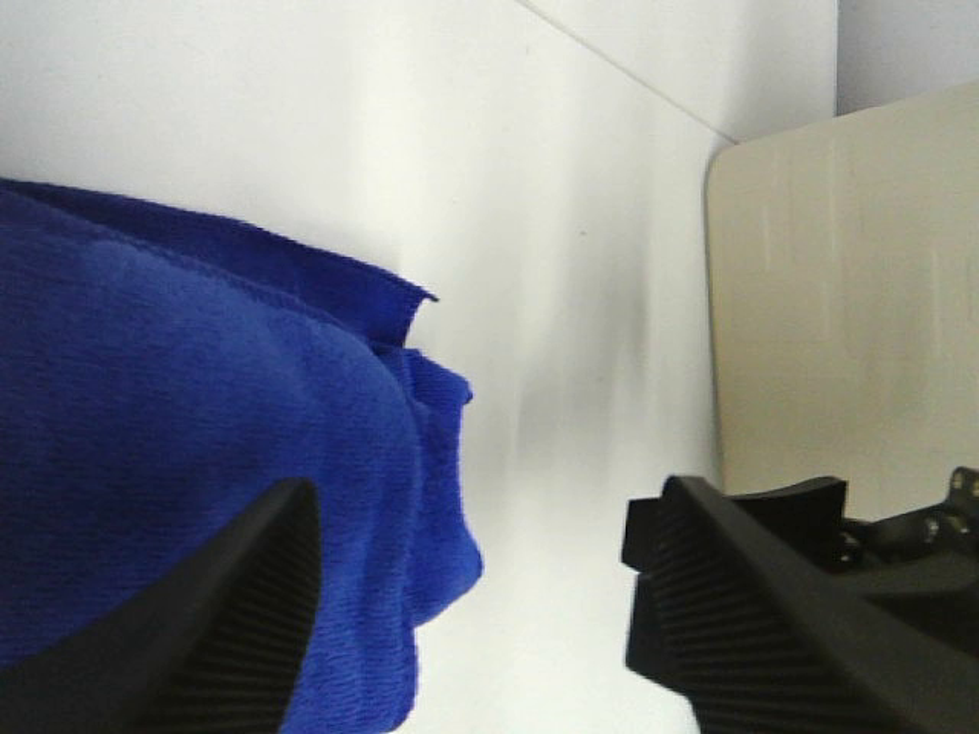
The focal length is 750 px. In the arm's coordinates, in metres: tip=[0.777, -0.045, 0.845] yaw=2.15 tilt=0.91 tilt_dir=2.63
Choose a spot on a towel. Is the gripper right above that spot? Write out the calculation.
Towel: pixel (195, 360)
Where the gripper would land: (139, 454)
Error right in the image ≈ -0.017 m (measured parallel to the ground, though from here the point appears right of the landing spot)
Error up in the image ≈ 0.027 m
Image right, in the arm's axes = (cos(yaw), sin(yaw)) = (cos(2.15), sin(2.15)) = (-0.547, 0.837)
Image up, in the arm's axes = (-sin(yaw), cos(yaw)) = (-0.837, -0.547)
Move = error right × image right + error up × image up = -0.017 × (-0.547, 0.837) + 0.027 × (-0.837, -0.547) = (-0.013, -0.029) m
New position = tip + move = (0.777, -0.045) + (-0.013, -0.029) = (0.764, -0.074) m
Distance to move = √((-0.013)² + (-0.029)²) = 0.032 m
Lined up (within 0.02 m)? 0.032 ≥ 0.02, so no
